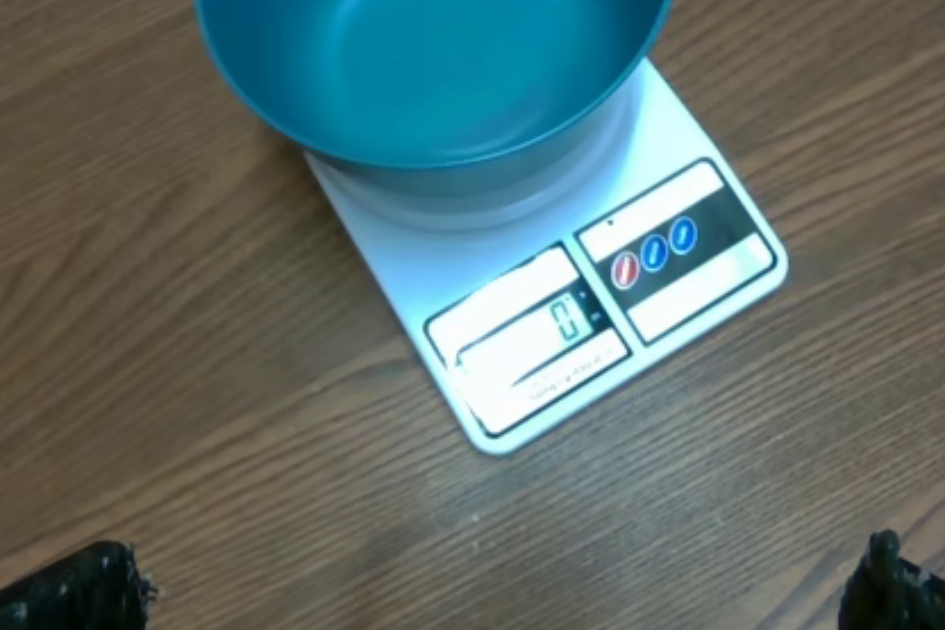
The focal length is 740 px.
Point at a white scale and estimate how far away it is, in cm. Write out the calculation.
Position in the image: (557, 278)
Edge pixels: (399, 312), (700, 129)
Size in the image = sqrt((700 - 399)^2 + (312 - 129)^2) = 352 px
True size: about 15.0 cm
Distance from the camera = focal length * true size / size in the image = 740 * 15.0 / 352 = 31.5 cm
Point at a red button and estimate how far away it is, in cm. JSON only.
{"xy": [623, 267], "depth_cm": 30.7}
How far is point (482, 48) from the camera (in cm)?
31.5
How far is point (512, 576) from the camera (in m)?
0.30
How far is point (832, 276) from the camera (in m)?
0.32
